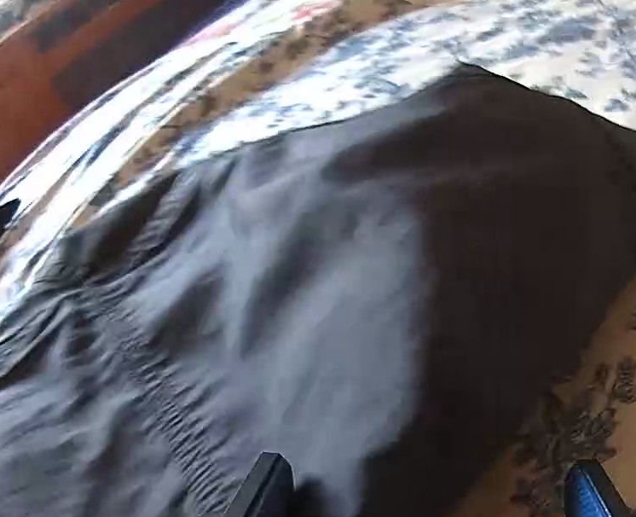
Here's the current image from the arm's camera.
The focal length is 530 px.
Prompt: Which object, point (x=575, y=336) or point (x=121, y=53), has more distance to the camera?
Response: point (x=121, y=53)

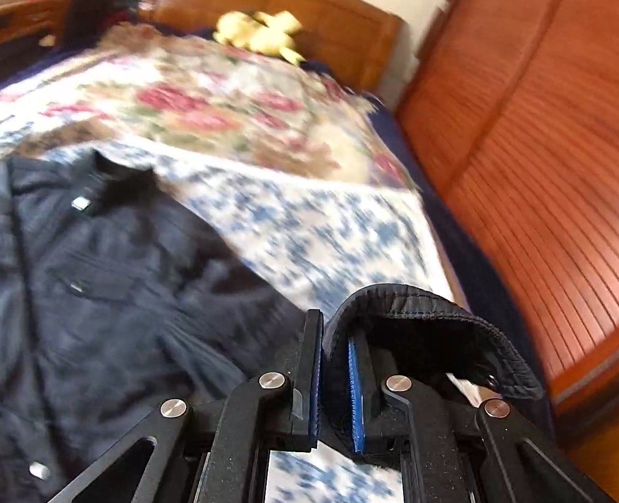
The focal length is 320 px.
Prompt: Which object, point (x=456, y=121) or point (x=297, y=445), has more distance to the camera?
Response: point (x=456, y=121)

